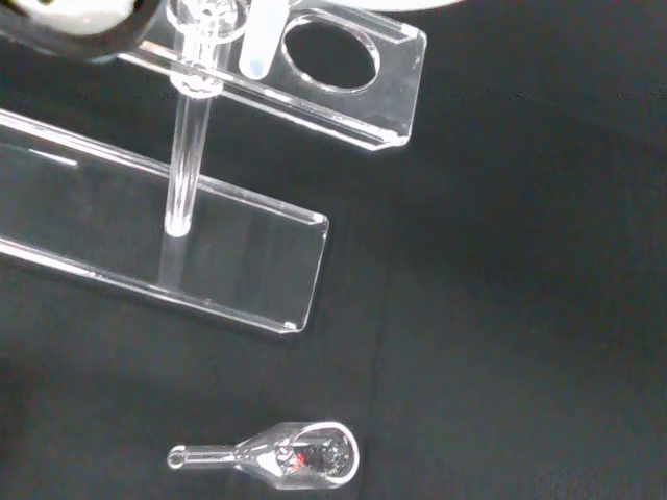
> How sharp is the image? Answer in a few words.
Slightly soft and grainy
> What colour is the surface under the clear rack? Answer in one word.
Black
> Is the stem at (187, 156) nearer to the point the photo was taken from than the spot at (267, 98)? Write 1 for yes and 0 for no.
0
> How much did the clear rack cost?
The photo doesn't show what the rack cost, so I can't tell.
